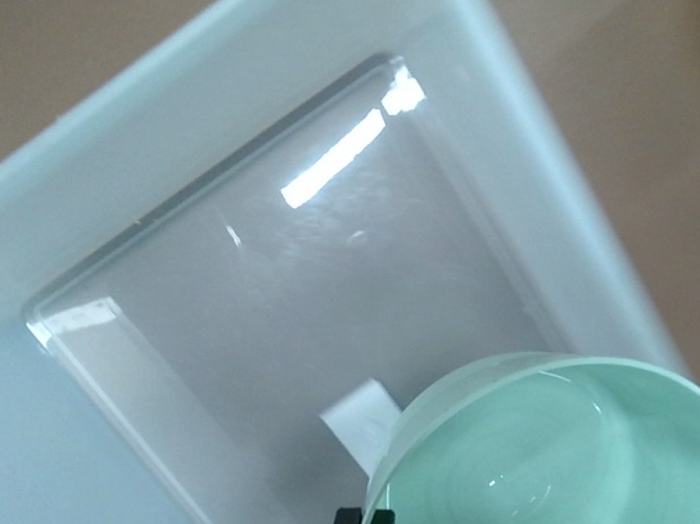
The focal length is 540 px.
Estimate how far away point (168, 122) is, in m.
0.18
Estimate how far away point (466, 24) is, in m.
0.23
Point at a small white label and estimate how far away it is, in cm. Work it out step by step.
Pixel: (361, 415)
Edge pixels: (343, 448), (396, 405)
Size in pixels = sqrt((396 - 343)**2 + (448 - 405)**2) = 68 px
Physical size ~ 3.6 cm
Depth = focal length * physical size / size in pixels = 540 * 3.6 / 68 = 28.6 cm
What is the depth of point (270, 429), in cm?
27.7
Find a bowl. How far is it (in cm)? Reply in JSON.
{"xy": [574, 513], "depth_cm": 20.0}
